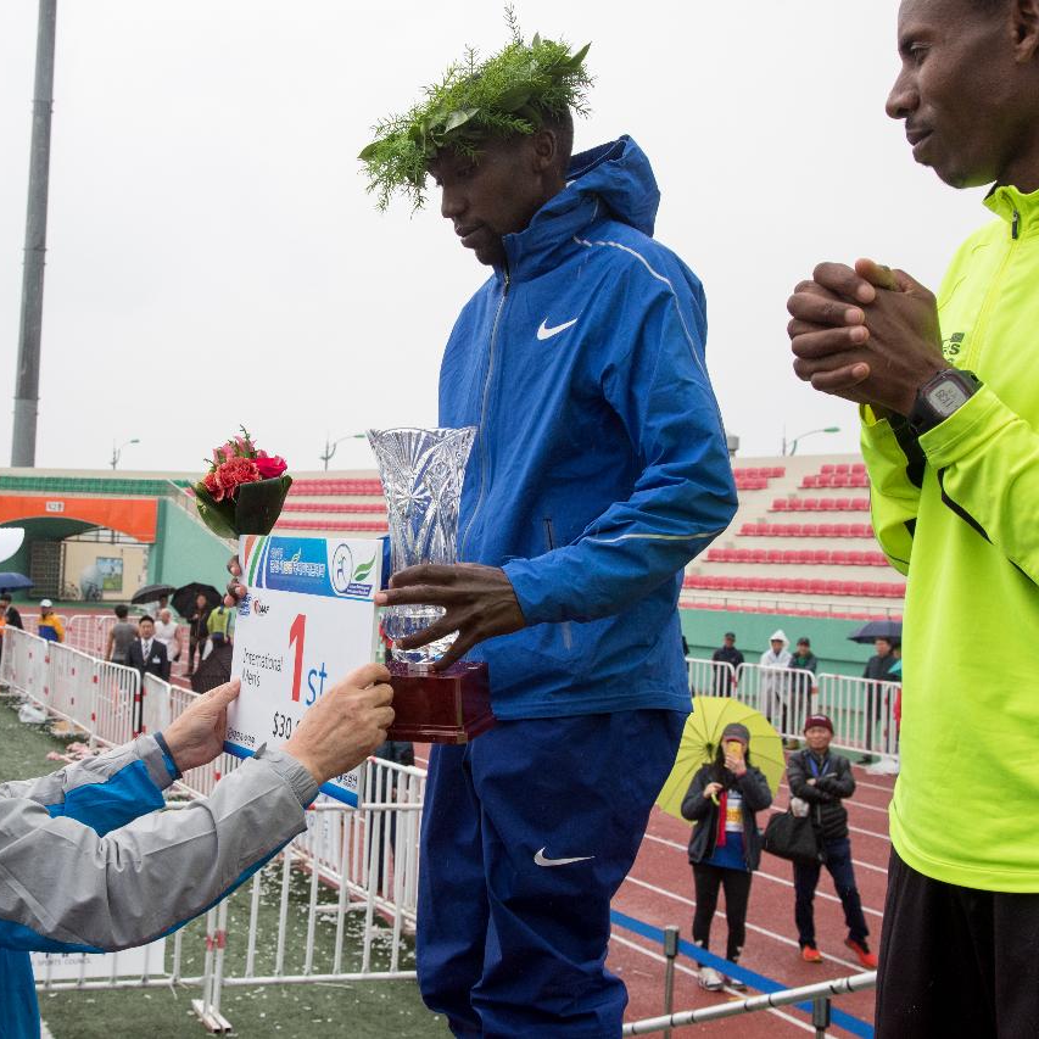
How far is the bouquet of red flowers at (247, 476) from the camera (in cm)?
259.4
